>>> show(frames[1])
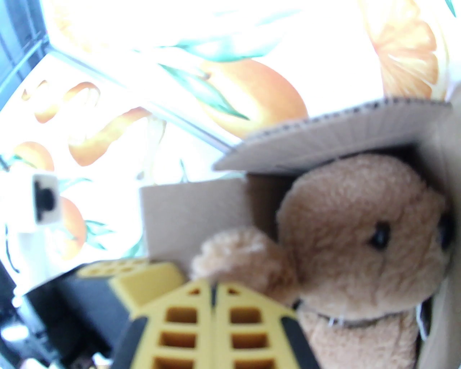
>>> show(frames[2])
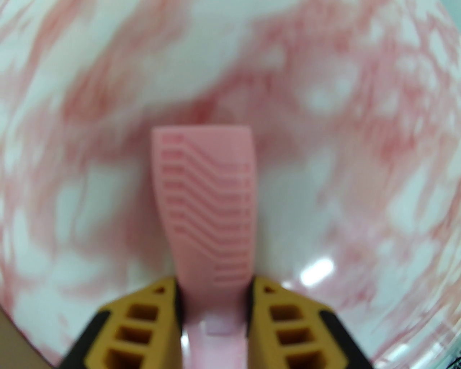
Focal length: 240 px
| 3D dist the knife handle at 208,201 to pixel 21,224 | 10.8 centimetres |
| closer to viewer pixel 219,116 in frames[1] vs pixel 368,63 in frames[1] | pixel 368,63 in frames[1] |
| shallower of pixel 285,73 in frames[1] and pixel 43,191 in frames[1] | pixel 43,191 in frames[1] |
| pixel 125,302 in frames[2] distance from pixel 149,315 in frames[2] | 1.2 centimetres |
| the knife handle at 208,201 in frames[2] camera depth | 8.4 centimetres |
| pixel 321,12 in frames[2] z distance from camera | 8.4 centimetres |
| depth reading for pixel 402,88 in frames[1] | 26.4 centimetres |
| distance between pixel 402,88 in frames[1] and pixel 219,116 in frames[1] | 43.3 centimetres |
